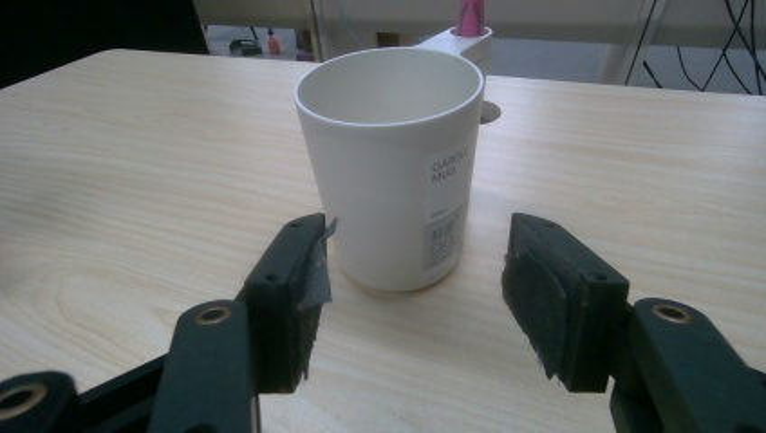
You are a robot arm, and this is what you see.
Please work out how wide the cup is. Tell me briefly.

The width of the cup is 0.065 m.

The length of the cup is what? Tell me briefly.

Taking its longest dimension, the cup measures about 0.115 m.

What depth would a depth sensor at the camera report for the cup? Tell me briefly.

The cup has a depth from the camera of 0.194 m.

